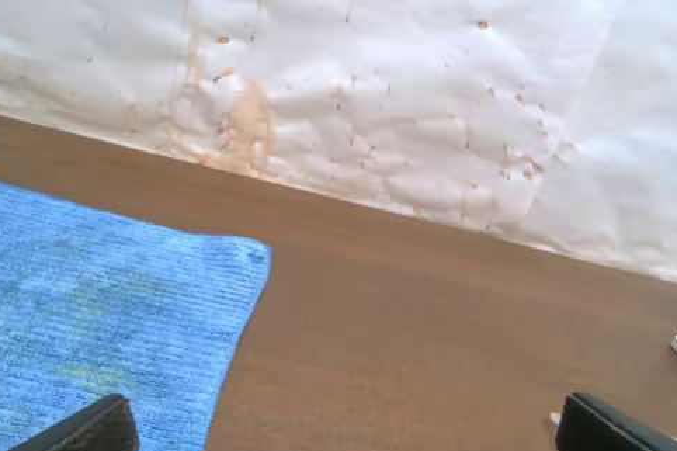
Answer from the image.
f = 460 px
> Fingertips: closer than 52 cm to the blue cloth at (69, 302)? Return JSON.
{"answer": true}
